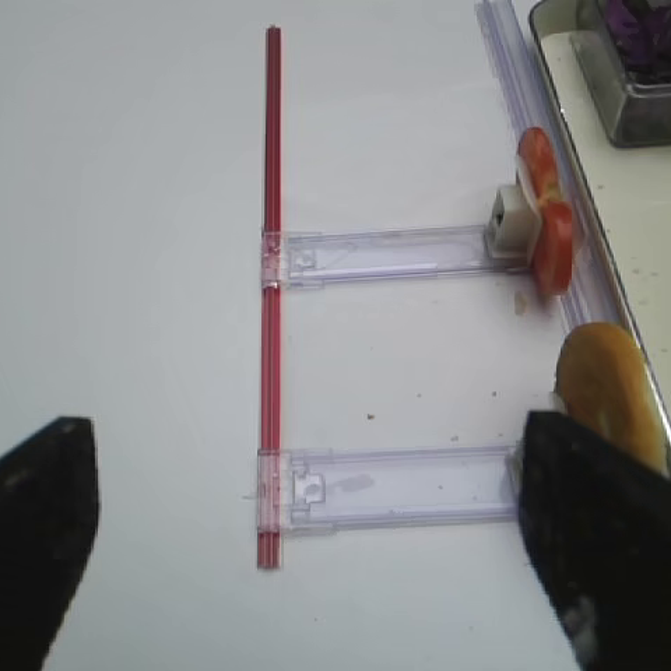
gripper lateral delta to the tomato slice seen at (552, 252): right 12 centimeters
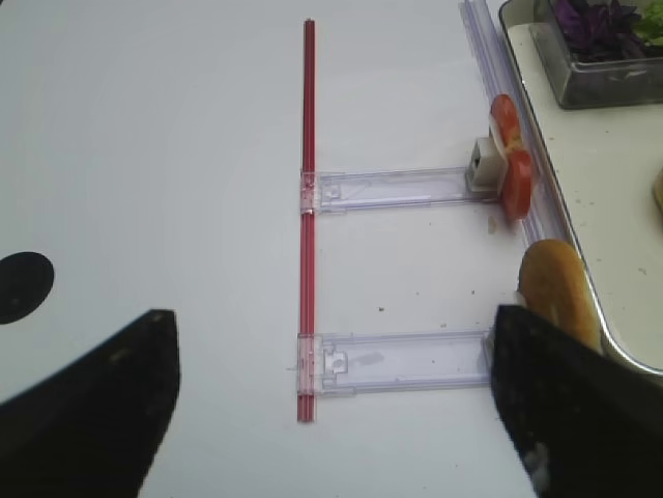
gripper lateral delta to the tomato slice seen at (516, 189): right 12 centimeters
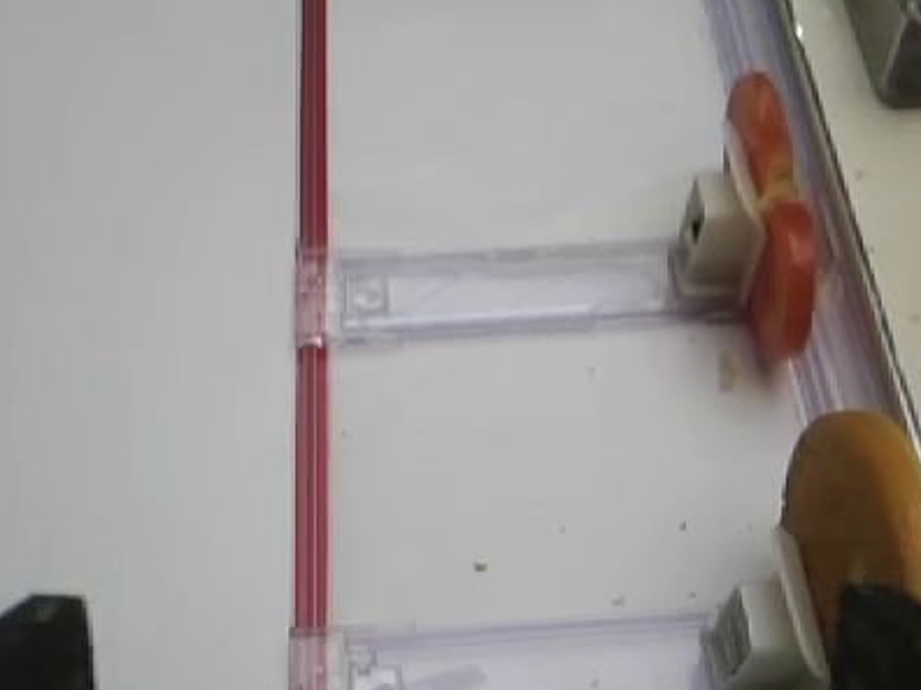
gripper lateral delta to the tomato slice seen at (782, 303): right 10 centimeters
